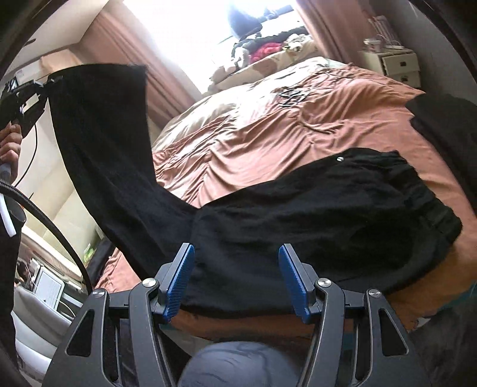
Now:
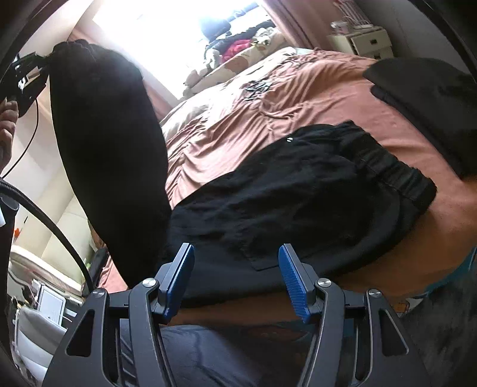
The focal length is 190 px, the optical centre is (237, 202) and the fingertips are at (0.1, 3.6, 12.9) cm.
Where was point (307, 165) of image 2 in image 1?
[362, 189]
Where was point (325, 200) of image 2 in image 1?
[377, 225]
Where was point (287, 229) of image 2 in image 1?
[340, 248]
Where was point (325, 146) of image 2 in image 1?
[375, 172]
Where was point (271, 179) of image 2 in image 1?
[321, 197]
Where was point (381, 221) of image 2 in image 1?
[420, 251]
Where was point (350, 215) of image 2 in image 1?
[396, 242]
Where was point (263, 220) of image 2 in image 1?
[316, 237]
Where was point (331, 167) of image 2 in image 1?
[383, 195]
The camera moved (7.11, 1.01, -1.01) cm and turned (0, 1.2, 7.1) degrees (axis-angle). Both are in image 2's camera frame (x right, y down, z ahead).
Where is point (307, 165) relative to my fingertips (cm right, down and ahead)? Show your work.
Match in image 1: (362, 189)
Lens distortion: too large to triangulate
Depth ≈ 24.5 cm
Right of the camera ≈ 9.7 cm
Down from the camera ≈ -5.1 cm
Offset = (right, down, depth) − fingertips = (9.7, -5.1, 24.5) − (0.1, 3.6, 12.9) = (9.6, -8.7, 11.6) cm
Would the fingertips close on that exact spot? no
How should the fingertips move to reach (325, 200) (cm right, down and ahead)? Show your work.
Match in image 1: (377, 225)
Lens distortion: too large to triangulate
Depth ≈ 20.4 cm
Right of the camera ≈ 10.3 cm
Down from the camera ≈ -0.2 cm
Offset = (right, down, depth) − fingertips = (10.3, -0.2, 20.4) − (0.1, 3.6, 12.9) = (10.2, -3.8, 7.5) cm
Would the fingertips close on that exact spot? no
